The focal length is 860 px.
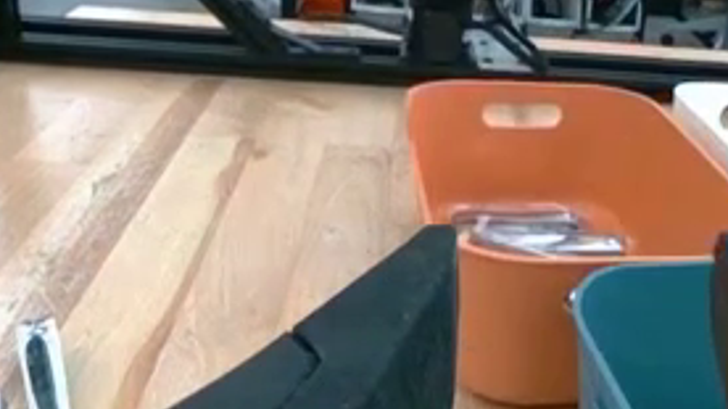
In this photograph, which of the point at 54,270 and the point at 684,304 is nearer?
the point at 684,304

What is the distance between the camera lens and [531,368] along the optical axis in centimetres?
35.5

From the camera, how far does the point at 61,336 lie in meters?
0.407

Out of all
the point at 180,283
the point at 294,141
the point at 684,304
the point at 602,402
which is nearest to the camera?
the point at 602,402

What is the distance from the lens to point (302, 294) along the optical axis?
1.447 feet

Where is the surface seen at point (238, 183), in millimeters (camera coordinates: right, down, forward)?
(-75, -14, 549)

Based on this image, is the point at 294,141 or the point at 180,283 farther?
the point at 294,141

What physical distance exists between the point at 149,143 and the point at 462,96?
0.220 meters

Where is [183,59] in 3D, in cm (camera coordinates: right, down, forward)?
(-14.6, -12.1, 72.5)

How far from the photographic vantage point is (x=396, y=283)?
0.088 meters

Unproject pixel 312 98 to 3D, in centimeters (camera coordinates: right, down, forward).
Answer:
(-3.9, -8.5, 69.4)

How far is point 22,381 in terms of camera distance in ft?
1.248

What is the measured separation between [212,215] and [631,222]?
0.247 metres

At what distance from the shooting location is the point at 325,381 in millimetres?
69

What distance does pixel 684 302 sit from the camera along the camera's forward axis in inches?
13.36

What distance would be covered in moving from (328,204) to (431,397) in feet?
1.444

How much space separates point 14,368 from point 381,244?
187 mm

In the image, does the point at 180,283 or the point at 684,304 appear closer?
the point at 684,304

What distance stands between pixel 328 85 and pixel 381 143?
0.129 m

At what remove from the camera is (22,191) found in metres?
0.530

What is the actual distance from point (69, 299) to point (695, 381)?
287 mm

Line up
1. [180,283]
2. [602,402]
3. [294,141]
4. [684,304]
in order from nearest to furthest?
[602,402], [684,304], [180,283], [294,141]

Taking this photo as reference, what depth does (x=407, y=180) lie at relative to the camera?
0.561m
